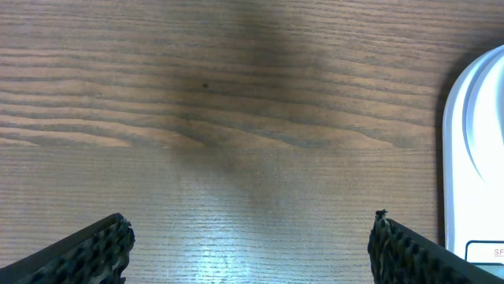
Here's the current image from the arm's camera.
Is the white digital scale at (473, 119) left or right of the gripper, and by how much? Answer in a sentence. The sideways correction needed to align the end effector with the white digital scale is 16.8 cm right.
How much distance separates the camera from the white digital scale? Answer in a sentence. The distance from the camera to the white digital scale is 19.3 cm.
